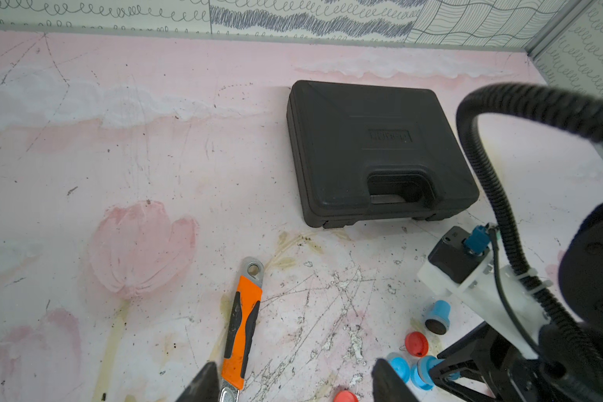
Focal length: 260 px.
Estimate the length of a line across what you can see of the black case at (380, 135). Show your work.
Actual size ≈ 18.3 cm
Opposite edges: (377, 86), (387, 218)
Apparent size = √((387 - 377)² + (218 - 86)²) = 132 px
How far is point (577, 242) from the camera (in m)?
0.132
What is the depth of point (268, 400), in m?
0.264
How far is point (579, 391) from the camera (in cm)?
15.8
